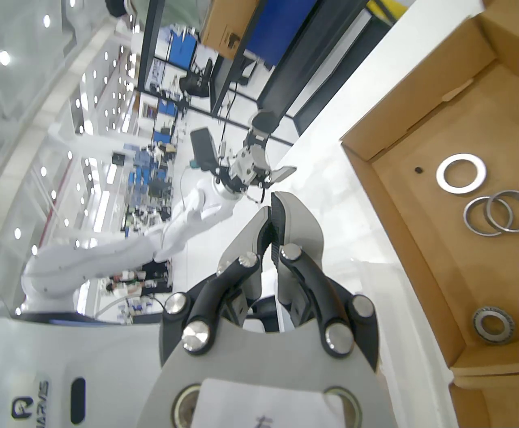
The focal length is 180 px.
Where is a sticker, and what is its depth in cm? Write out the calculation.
Location: (259, 405)
Edges: (196, 403), (343, 403)
Size in pixels = 343 − 196 = 147 px
Physical size ≈ 3.6 cm
Depth = focal length × physical size / size in pixels = 180 × 3.6 / 147 = 4.4 cm
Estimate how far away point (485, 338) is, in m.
0.194
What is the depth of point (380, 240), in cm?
30.0
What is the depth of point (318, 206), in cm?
41.8
